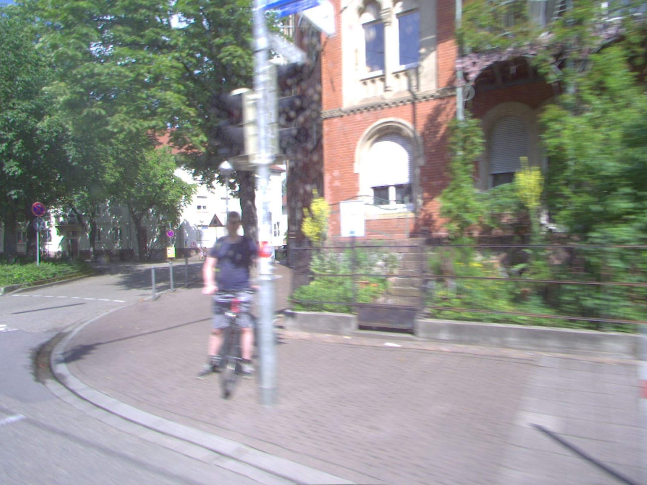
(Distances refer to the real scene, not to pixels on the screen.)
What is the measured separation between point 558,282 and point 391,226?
7.11 meters

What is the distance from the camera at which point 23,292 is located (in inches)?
578

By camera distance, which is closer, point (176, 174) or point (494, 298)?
point (494, 298)

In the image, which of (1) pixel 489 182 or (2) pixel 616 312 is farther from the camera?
(1) pixel 489 182

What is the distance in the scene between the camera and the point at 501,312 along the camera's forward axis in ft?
17.3

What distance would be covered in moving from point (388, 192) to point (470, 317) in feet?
23.5

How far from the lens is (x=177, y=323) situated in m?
7.61

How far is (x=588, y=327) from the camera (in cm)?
467

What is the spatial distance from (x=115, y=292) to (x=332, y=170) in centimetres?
814

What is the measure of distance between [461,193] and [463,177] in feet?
1.13

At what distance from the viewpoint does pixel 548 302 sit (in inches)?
228

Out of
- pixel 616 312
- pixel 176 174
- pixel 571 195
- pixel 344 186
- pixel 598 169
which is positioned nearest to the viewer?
pixel 616 312

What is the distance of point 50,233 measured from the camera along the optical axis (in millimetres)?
49430

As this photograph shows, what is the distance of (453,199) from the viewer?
8369 millimetres

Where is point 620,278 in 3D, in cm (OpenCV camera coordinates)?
(352, 41, 453)

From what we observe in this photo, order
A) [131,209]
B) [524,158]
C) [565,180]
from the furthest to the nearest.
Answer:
[131,209]
[524,158]
[565,180]

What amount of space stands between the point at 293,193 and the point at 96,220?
28.6 meters

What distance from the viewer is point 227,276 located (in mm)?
4430

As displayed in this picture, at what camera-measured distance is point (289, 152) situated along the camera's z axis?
11.8 ft

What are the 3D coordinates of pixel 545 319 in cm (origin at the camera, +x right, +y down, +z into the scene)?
(286, 95, 496)

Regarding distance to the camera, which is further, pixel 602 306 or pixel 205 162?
pixel 205 162

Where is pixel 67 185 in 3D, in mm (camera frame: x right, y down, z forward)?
(-16172, -3440, 25987)

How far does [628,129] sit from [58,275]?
21.7 m
